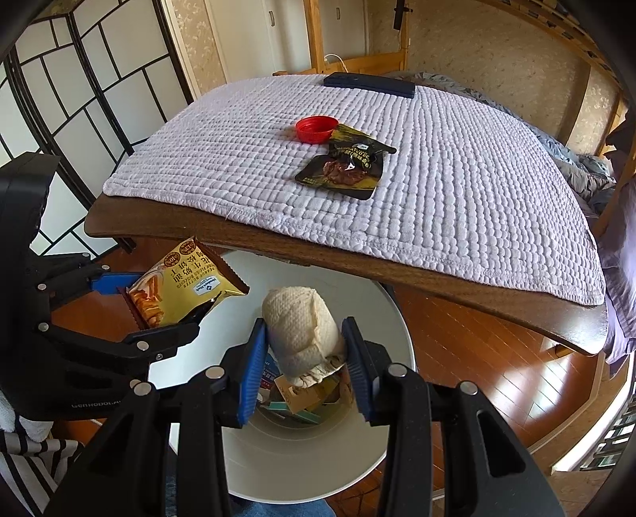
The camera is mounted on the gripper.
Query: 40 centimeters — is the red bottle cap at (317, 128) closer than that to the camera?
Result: Yes.
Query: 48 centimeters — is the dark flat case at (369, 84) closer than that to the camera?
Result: Yes.
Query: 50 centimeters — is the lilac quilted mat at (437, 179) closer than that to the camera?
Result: Yes.
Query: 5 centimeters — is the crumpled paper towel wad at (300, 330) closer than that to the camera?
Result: No.
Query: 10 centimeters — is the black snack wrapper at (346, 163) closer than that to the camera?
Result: No.
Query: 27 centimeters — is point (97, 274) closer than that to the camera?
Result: Yes.
